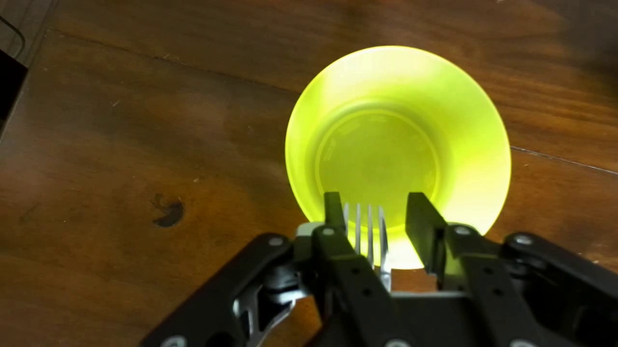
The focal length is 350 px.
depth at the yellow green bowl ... 0.24 meters
